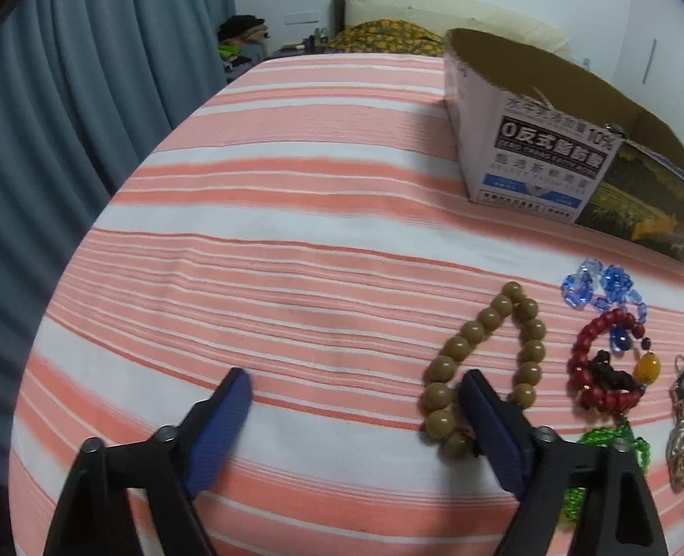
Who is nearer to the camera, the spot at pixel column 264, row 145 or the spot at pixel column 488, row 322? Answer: spot at pixel column 488, row 322
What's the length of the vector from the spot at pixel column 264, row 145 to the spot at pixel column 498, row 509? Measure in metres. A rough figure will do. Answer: 0.28
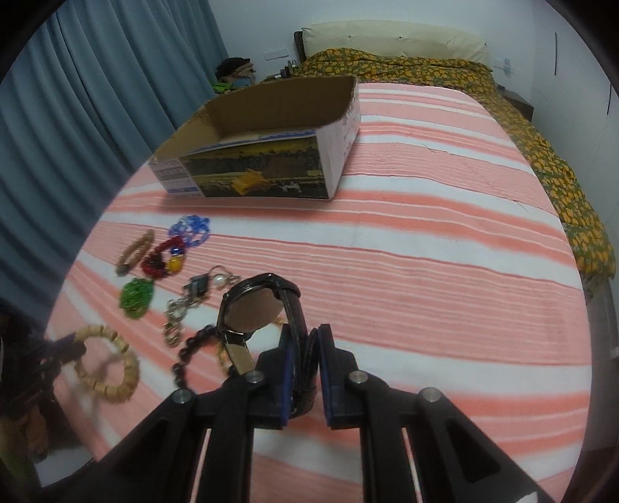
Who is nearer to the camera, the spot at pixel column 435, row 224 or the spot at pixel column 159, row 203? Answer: spot at pixel column 435, row 224
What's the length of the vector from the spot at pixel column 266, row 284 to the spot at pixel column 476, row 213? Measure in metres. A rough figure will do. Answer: 0.23
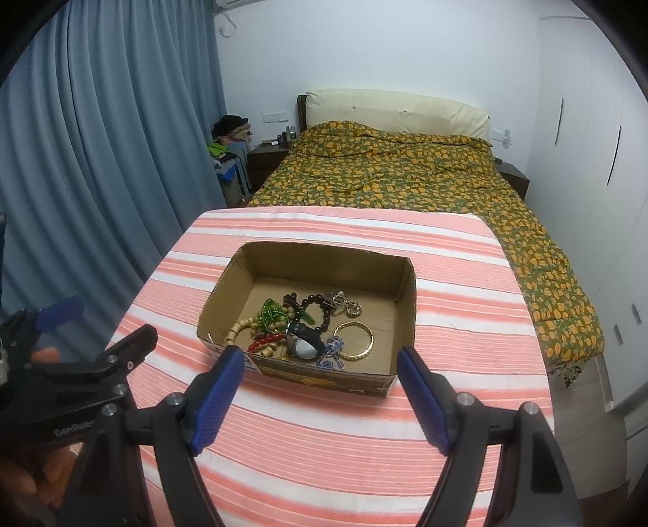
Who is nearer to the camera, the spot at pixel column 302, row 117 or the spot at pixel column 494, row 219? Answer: spot at pixel column 494, row 219
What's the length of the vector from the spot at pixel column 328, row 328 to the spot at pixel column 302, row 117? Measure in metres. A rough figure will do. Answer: 2.19
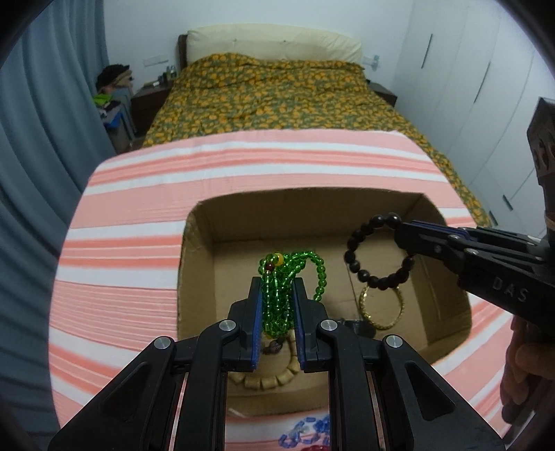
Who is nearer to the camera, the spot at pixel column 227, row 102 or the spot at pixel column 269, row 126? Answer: spot at pixel column 269, row 126
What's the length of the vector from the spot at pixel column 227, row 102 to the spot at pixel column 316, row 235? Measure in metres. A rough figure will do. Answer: 1.26
